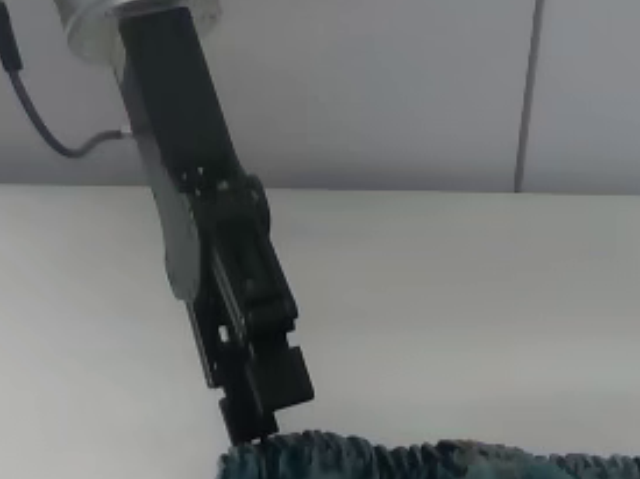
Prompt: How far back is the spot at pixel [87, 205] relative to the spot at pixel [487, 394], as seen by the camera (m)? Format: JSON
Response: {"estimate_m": 0.181}

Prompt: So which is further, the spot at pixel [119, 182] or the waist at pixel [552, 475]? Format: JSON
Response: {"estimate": "spot at pixel [119, 182]"}

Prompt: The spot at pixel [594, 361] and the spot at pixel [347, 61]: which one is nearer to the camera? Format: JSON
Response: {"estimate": "spot at pixel [594, 361]"}

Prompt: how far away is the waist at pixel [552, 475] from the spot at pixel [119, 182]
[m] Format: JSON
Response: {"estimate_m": 0.411}

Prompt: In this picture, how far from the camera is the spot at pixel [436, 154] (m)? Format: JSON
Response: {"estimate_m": 0.800}

